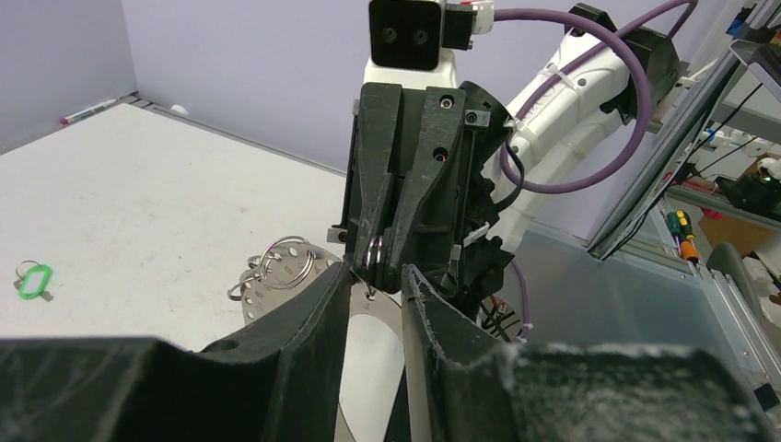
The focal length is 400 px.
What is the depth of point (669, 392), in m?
0.031
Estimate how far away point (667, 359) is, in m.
0.032
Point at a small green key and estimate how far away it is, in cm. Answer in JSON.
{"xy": [39, 273], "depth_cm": 48.0}
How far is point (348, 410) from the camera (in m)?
0.437
